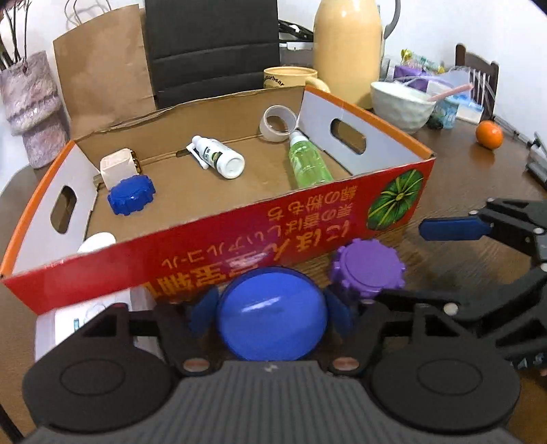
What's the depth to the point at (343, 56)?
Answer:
37.4 centimeters
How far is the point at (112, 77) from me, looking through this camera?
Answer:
35.9 centimeters
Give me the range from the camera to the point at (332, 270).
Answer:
17.1 centimeters
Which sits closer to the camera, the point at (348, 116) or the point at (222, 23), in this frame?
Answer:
the point at (348, 116)
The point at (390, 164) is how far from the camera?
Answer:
21.5 centimeters
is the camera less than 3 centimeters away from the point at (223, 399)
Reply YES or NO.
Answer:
NO
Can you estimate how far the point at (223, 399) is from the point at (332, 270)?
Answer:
13.5 centimeters
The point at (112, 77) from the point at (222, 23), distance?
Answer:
23.4 centimeters
